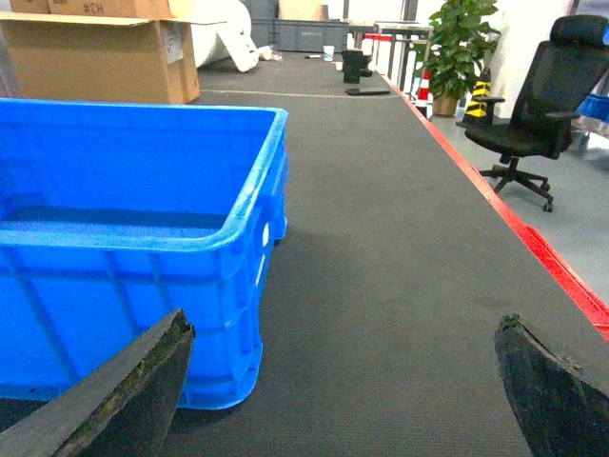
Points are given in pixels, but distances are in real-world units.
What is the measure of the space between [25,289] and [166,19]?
3.311 ft

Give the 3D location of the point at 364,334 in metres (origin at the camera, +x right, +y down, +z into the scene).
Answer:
(0.053, 0.101, 0.390)

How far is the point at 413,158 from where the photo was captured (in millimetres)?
862

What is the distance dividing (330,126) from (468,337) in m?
0.802

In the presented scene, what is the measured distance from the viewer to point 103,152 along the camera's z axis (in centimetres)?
51.7

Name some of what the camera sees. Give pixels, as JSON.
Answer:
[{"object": "potted plant", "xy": [458, 48]}, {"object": "office chair", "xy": [543, 104]}]

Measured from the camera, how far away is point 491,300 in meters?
0.444

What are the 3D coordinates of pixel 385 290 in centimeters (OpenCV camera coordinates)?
(8.6, 6.5, 45.2)

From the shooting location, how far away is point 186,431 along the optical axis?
0.971 feet

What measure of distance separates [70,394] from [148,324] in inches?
8.07

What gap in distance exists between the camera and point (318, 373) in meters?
0.347

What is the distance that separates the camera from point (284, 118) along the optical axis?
447mm

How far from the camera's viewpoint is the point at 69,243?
220 millimetres

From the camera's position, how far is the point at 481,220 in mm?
618

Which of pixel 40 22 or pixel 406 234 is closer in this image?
pixel 406 234

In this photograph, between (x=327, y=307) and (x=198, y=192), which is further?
(x=198, y=192)

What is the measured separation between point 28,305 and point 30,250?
0.145 ft

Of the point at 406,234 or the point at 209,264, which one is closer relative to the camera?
the point at 209,264
